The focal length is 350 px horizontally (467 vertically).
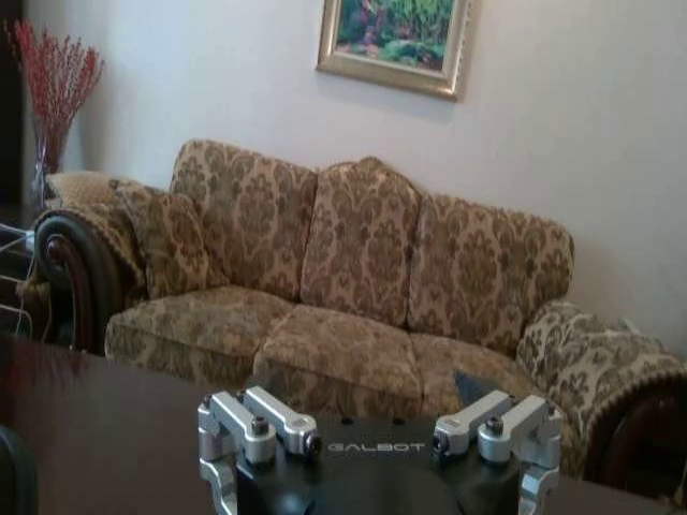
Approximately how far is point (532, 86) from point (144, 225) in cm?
197.8

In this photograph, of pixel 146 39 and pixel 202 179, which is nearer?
pixel 202 179

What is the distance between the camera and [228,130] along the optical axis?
2047 millimetres

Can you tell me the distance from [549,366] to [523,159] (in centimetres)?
94.8

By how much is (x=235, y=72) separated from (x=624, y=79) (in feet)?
6.995

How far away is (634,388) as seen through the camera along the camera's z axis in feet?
3.415

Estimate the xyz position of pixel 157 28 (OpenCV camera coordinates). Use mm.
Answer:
(-1102, -1031, 2034)

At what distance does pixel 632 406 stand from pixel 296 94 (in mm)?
1830

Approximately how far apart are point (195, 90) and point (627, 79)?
2389 millimetres

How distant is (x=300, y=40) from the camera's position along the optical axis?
1.973m

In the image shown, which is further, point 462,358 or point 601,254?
point 601,254

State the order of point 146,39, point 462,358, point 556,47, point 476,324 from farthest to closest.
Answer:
point 146,39 → point 556,47 → point 476,324 → point 462,358

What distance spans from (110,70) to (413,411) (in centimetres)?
225.2

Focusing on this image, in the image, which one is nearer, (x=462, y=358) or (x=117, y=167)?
(x=462, y=358)

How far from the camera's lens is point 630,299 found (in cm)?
193.5

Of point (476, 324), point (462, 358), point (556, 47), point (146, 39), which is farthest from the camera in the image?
point (146, 39)

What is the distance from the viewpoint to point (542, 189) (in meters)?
1.927

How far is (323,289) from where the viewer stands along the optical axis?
1700 mm

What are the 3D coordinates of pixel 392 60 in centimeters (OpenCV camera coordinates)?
(26.1, -84.5, 194.0)

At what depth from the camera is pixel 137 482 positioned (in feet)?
1.716

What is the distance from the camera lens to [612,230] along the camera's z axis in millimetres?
1913

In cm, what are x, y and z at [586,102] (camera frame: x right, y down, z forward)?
(130.4, -65.1, 186.9)

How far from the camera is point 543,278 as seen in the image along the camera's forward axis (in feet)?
5.354
